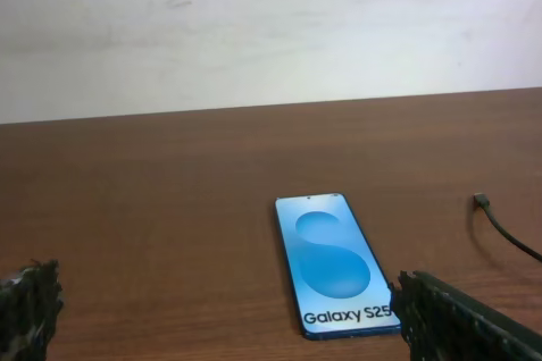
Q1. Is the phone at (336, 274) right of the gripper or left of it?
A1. right

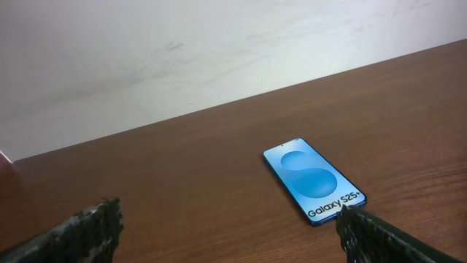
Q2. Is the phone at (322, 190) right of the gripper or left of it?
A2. right

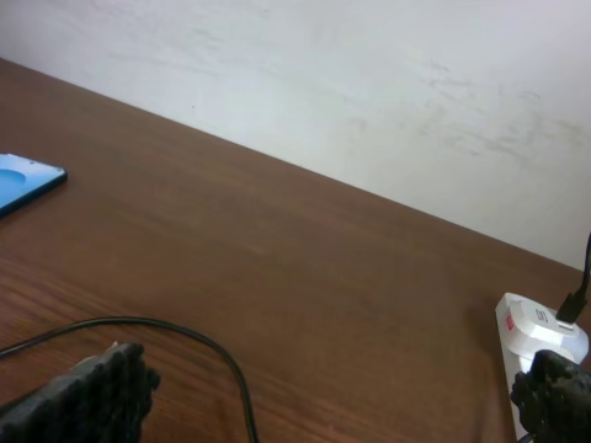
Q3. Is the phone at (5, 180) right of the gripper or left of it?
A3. left

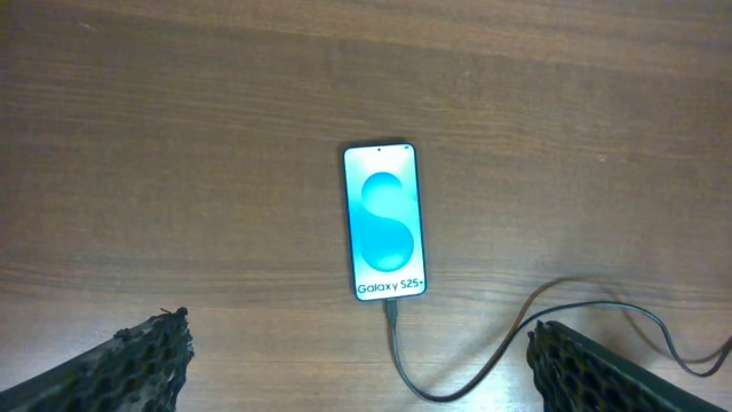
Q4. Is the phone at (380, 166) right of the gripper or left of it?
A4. right

